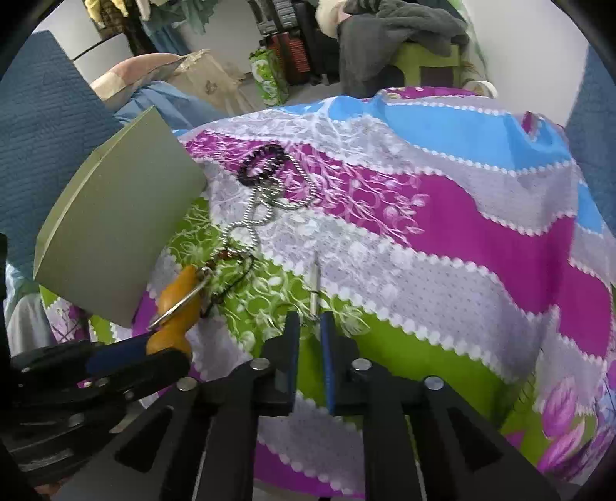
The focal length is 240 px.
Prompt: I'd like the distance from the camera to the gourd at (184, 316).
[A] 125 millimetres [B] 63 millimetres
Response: [A] 125 millimetres

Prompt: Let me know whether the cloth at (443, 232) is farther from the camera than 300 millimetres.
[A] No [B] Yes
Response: [A] No

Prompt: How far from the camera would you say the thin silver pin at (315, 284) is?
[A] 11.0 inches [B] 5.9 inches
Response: [B] 5.9 inches

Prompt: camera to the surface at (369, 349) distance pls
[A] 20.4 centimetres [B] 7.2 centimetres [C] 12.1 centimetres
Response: [C] 12.1 centimetres

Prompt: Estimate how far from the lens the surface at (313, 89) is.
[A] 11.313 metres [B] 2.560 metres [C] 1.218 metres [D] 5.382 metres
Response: [C] 1.218 metres

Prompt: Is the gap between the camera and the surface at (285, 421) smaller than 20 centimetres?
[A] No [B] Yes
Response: [B] Yes

